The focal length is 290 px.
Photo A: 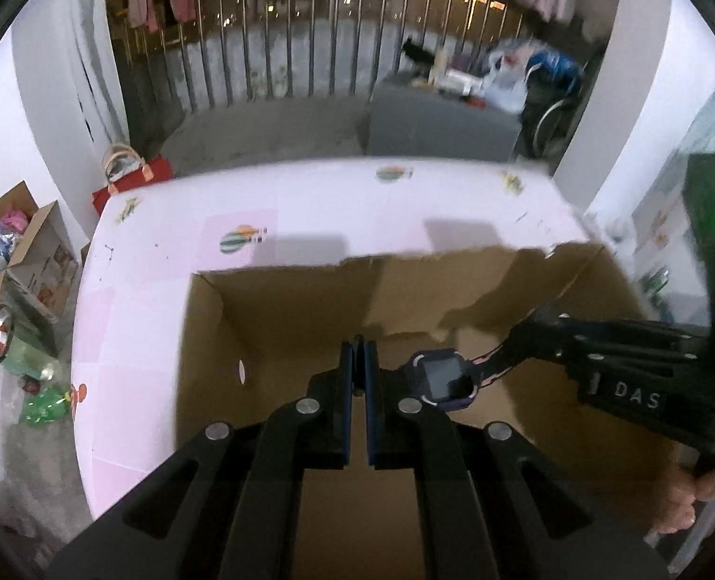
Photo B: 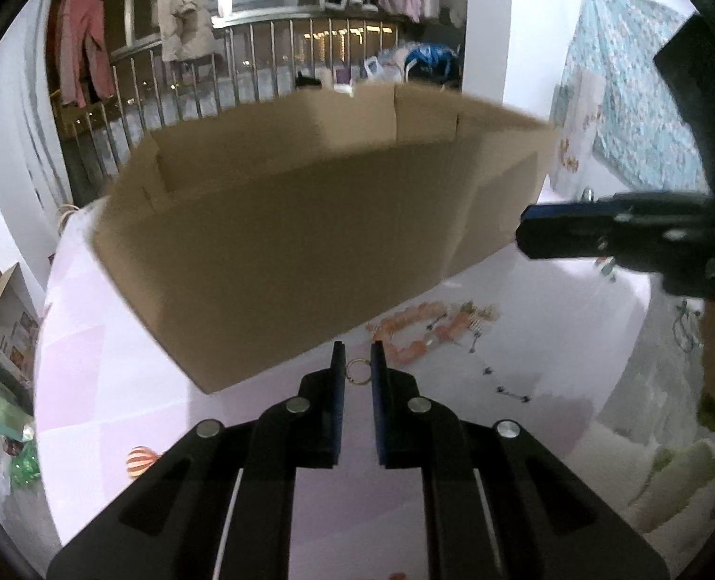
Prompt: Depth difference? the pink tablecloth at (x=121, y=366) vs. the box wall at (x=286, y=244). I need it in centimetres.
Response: The additional distance from the camera to the pink tablecloth at (x=121, y=366), beyond the box wall at (x=286, y=244), is 4.6 cm.

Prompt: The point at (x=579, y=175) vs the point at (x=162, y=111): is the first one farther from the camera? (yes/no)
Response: no

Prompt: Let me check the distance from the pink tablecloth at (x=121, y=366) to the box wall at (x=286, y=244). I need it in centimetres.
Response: The box wall at (x=286, y=244) lies at a distance from the pink tablecloth at (x=121, y=366) of about 16.7 cm.

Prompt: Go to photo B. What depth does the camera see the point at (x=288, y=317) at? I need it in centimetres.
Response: The point at (x=288, y=317) appears at a camera distance of 13.5 cm.

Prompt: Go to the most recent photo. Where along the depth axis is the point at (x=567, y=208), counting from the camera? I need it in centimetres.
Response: The picture puts the point at (x=567, y=208) at a depth of 9.4 cm.

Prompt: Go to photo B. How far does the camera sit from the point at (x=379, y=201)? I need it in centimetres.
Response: The point at (x=379, y=201) sits 11.6 cm from the camera.

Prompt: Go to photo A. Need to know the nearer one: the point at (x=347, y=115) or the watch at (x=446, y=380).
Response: Out of the point at (x=347, y=115) and the watch at (x=446, y=380), closest to the camera is the watch at (x=446, y=380).

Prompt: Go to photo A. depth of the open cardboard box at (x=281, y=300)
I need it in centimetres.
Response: From the lens, the open cardboard box at (x=281, y=300) is about 17.3 cm away.

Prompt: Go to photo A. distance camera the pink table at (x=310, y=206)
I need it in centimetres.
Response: The distance from the camera to the pink table at (x=310, y=206) is 34.0 cm.

